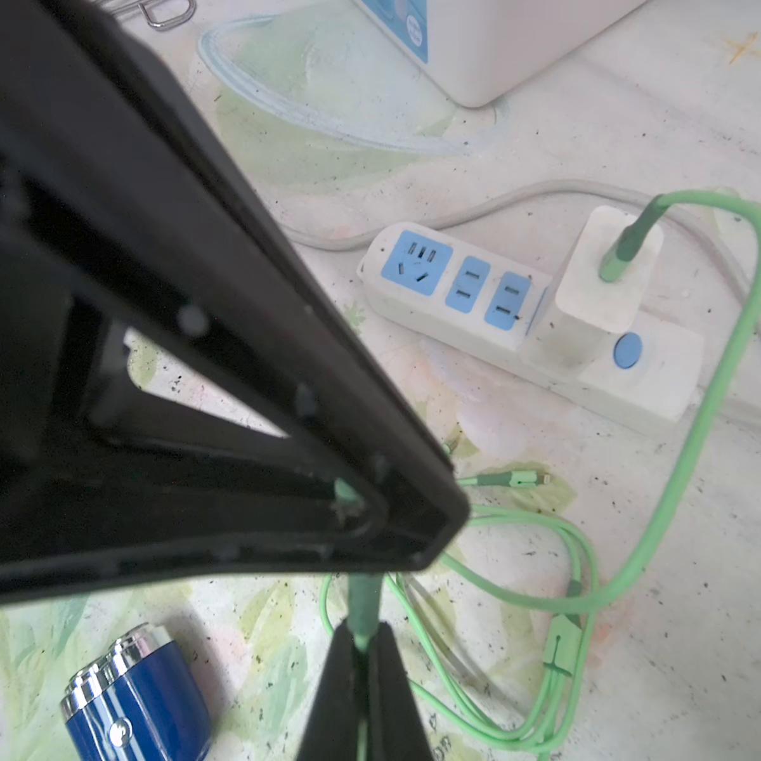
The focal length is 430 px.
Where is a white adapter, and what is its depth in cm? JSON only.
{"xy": [567, 331], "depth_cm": 18.6}
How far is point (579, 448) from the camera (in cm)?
24.1
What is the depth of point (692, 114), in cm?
29.9
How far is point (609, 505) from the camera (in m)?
0.231
